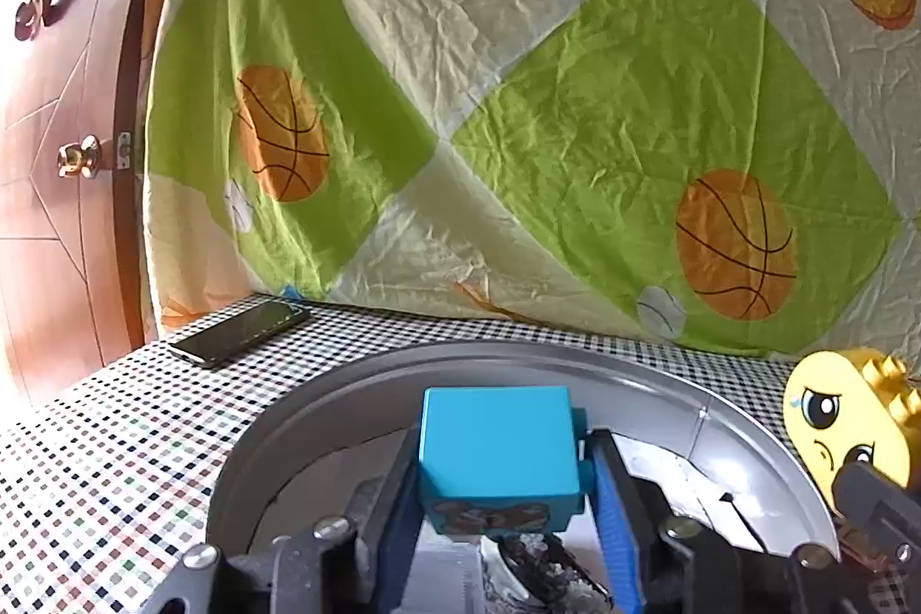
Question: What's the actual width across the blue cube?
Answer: Probably around 1.5 in.

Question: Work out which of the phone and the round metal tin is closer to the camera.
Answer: Going with the round metal tin.

